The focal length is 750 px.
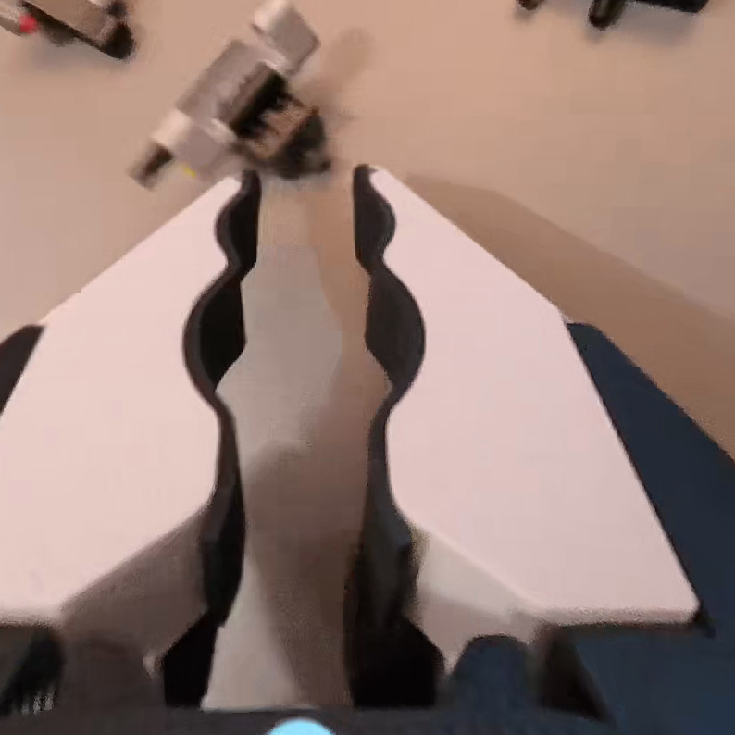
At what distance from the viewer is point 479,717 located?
2.25 inches

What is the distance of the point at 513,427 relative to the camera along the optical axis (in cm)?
8.3

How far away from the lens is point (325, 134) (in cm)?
16.6

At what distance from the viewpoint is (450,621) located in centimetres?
7.5

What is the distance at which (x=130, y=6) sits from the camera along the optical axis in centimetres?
17.5

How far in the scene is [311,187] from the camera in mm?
166

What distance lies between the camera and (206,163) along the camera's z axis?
153mm
